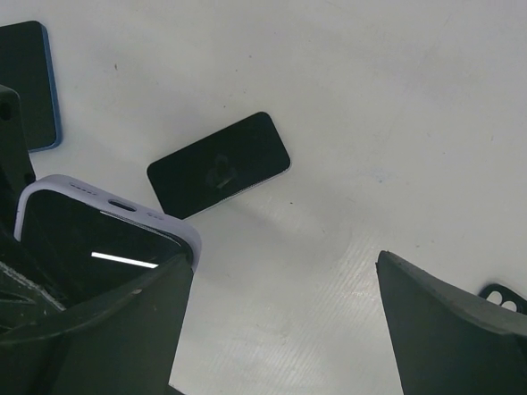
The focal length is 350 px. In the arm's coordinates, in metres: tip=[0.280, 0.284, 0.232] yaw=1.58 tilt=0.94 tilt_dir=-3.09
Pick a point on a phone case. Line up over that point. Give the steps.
Phone case: at (66, 185)
Where the gripper would land: (297, 248)
Gap right in the image ≈ -0.088 m
Gap up in the image ≈ 0.031 m
Image right, in the arm's axes = (cos(yaw), sin(yaw)) = (cos(1.58), sin(1.58)) = (-0.009, 1.000)
Image up, in the arm's axes = (-sin(yaw), cos(yaw)) = (-1.000, -0.009)
Move = gap right × image right + gap up × image up = -0.088 × (-0.009, 1.000) + 0.031 × (-1.000, -0.009) = (-0.030, -0.088) m
Goal = tip + move = (0.280, 0.284) + (-0.030, -0.088) = (0.250, 0.196) m
Distance to move = √((-0.030)² + (-0.088)²) = 0.093 m
Lined up already (within 0.02 m)? 0.093 ≥ 0.02, so no
